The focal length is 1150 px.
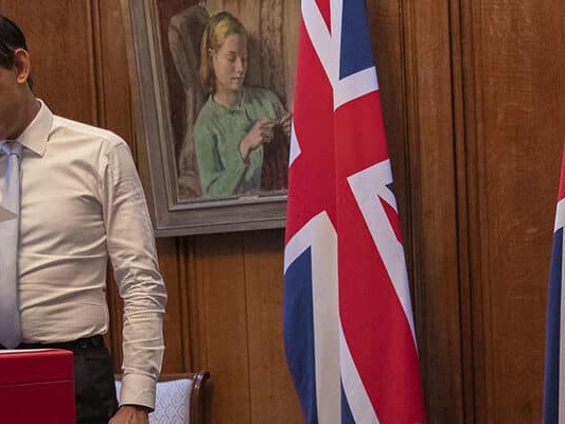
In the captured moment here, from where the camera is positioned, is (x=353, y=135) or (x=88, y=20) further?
(x=88, y=20)

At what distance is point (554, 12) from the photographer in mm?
2985

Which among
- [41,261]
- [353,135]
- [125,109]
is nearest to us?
[41,261]

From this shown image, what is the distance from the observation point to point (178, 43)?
3490 mm

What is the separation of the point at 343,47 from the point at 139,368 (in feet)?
3.96

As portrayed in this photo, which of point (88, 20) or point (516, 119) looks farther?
point (88, 20)

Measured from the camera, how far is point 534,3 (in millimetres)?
3014

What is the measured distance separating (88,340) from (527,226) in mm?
1317

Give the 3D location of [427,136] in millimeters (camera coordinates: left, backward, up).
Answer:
(-404, -3174, 211)

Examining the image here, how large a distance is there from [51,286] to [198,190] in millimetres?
1293

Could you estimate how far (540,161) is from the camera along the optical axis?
302cm

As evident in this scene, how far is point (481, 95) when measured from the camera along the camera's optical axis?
3099mm

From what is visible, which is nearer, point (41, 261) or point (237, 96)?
point (41, 261)

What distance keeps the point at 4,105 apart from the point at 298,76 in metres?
1.05

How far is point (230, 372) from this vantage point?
3535mm

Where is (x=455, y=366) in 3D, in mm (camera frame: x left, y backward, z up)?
(-480, -3166, -428)

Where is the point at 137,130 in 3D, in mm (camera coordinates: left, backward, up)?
(449, -3580, 251)

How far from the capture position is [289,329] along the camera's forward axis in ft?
10.2

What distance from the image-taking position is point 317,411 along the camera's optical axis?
10.0 ft

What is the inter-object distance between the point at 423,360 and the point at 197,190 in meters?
0.86

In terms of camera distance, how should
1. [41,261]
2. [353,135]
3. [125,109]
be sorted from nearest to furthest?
[41,261] < [353,135] < [125,109]

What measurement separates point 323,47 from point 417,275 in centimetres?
68

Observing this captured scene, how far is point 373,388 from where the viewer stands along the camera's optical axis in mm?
2967
